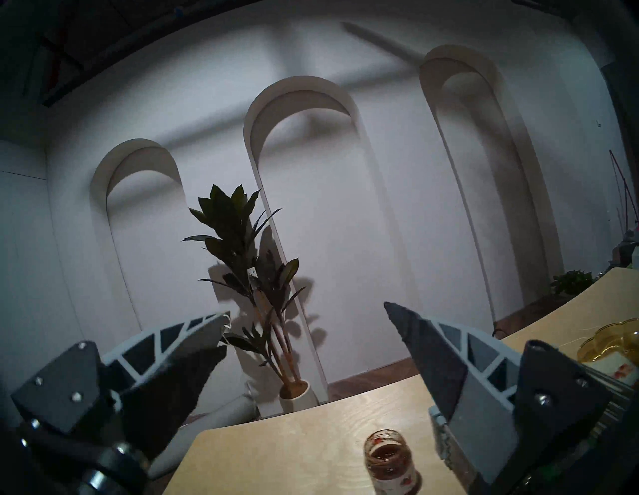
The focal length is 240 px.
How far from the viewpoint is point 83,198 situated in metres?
1.562

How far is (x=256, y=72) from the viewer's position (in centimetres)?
156.6

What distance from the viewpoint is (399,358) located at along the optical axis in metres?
1.801

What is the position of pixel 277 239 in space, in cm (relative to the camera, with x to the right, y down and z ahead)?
(-25.7, -4.6, 169.5)

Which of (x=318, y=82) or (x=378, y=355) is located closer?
(x=318, y=82)

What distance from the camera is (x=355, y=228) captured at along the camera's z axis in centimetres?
177.8

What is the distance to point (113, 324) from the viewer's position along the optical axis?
63.04 inches

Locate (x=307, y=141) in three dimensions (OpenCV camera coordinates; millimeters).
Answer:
(-50, -769, 1763)

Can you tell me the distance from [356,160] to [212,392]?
2.081 m

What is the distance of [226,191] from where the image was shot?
157.6 cm

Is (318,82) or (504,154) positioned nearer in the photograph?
(318,82)

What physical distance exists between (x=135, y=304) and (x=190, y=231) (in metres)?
0.760

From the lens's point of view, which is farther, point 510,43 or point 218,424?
point 510,43

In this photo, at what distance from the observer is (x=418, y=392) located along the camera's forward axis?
0.430 metres

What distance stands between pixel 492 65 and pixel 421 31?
64.6cm

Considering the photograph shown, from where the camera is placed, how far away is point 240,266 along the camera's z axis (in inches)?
53.18

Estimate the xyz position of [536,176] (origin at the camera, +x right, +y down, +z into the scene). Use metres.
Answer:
(1.771, -0.552, 1.641)

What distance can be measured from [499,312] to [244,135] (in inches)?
93.90

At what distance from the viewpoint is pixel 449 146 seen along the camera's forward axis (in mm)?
1769

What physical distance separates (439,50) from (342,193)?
1.382 meters

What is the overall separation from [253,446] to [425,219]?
1561mm
